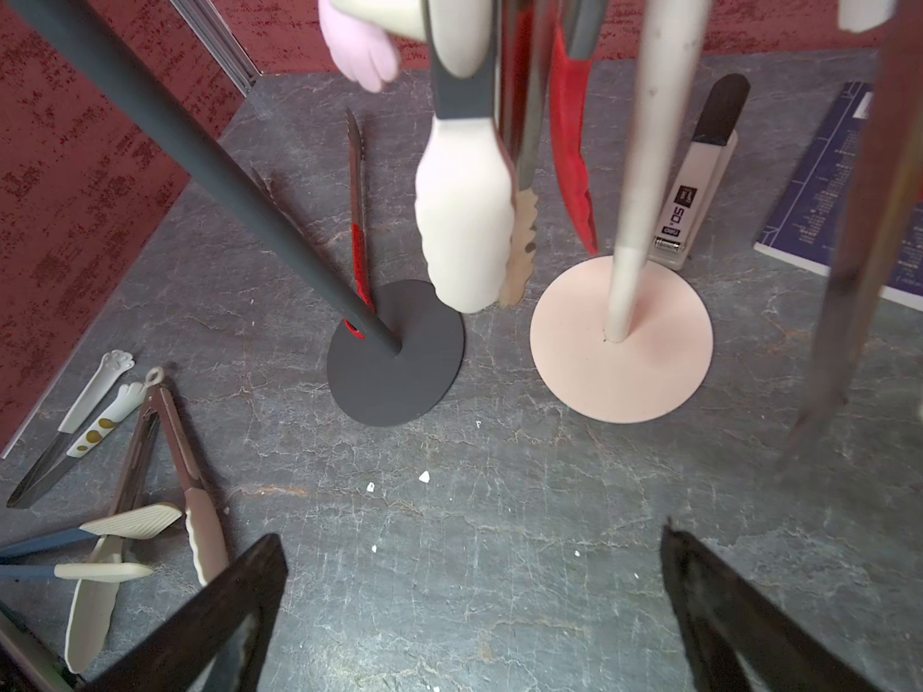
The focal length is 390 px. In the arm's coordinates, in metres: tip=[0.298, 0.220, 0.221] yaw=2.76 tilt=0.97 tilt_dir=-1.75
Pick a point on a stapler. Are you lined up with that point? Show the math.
Stapler: at (695, 180)
Spot straight below the gripper: (556, 555)
Error right in the picture ~ 0.138 m
Error up in the picture ~ 0.249 m
Picture right, in the arm's axes = (cos(yaw), sin(yaw)) = (cos(2.76), sin(2.76)) = (-0.928, 0.372)
Picture up, in the arm's axes = (-sin(yaw), cos(yaw)) = (-0.372, -0.928)
Move = error right * picture right + error up * picture up = 0.138 * (-0.928, 0.372) + 0.249 * (-0.372, -0.928) = (-0.221, -0.180) m
New position = tip + move = (0.298, 0.220) + (-0.221, -0.180) = (0.077, 0.040) m
Distance to move = sqrt((-0.221)**2 + (-0.180)**2) = 0.285 m
Lined up (within 0.02 m)? 0.285 >= 0.02, so no
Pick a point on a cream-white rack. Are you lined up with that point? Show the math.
Cream-white rack: at (636, 180)
Spot straight below the gripper: (556, 555)
Error right in the picture ~ 0.064 m
Error up in the picture ~ 0.134 m
Picture right, in the arm's axes = (cos(yaw), sin(yaw)) = (cos(2.76), sin(2.76)) = (-0.928, 0.372)
Picture up, in the arm's axes = (-sin(yaw), cos(yaw)) = (-0.372, -0.928)
Move = error right * picture right + error up * picture up = 0.064 * (-0.928, 0.372) + 0.134 * (-0.372, -0.928) = (-0.109, -0.101) m
New position = tip + move = (0.298, 0.220) + (-0.109, -0.101) = (0.189, 0.119) m
Distance to move = sqrt((-0.109)**2 + (-0.101)**2) = 0.149 m
Lined up (within 0.02 m)? 0.149 >= 0.02, so no
